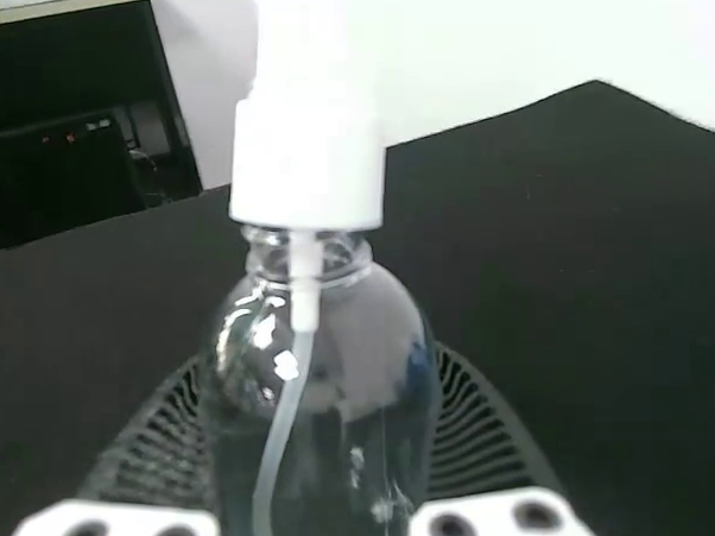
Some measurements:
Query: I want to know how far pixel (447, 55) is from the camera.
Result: 59.6 centimetres.
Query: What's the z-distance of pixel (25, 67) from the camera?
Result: 122.5 centimetres.
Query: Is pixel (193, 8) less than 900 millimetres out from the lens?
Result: No.
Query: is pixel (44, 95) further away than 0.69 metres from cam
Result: Yes.
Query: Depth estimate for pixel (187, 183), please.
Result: 152.2 centimetres.
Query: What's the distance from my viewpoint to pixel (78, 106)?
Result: 131.2 centimetres.
